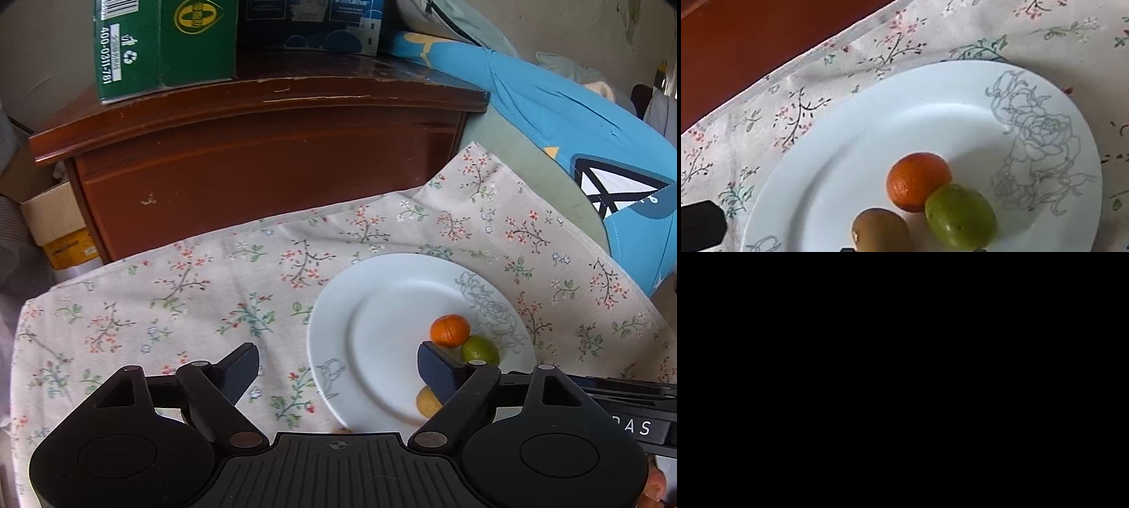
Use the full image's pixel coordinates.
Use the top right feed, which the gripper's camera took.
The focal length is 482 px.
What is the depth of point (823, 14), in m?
0.38
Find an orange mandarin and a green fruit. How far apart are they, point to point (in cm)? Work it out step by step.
Orange mandarin: at (919, 179), depth ≈ 22.9 cm
Green fruit: at (959, 215), depth ≈ 20.7 cm
Offset across the image ≈ 2.2 cm
Depth offset = 22.9 − 20.7 = 2.2 cm
Distance = √(offset across the image² + depth offset²) = √(2.2² + 2.2²) = 3.1 cm
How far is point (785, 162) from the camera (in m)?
0.31
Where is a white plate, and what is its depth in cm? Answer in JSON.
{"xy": [800, 179], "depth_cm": 30.0}
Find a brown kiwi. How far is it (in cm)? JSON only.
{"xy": [882, 237], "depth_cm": 22.3}
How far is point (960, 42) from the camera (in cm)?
33.3
